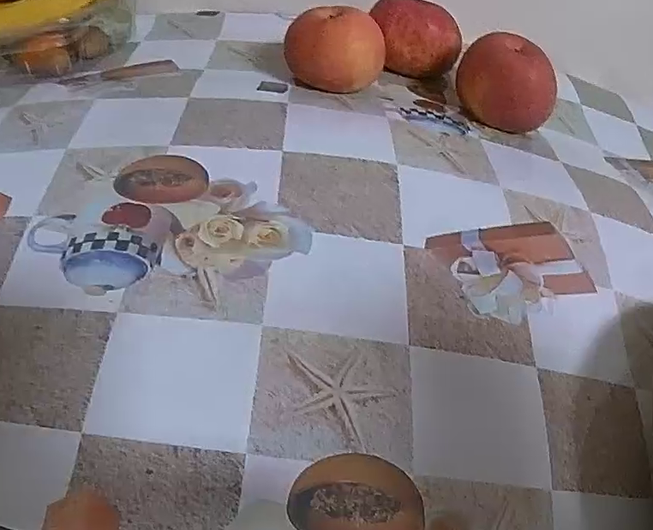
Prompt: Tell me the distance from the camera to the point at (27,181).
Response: 279 mm

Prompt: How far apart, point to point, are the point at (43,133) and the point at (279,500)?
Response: 281 mm

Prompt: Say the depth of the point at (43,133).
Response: 312 mm

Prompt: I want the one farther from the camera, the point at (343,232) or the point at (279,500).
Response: The point at (343,232)

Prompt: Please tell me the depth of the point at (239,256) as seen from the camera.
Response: 255 mm

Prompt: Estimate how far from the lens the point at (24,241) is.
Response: 248 mm

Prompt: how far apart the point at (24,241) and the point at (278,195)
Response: 138 mm

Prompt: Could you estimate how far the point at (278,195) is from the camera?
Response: 286 mm

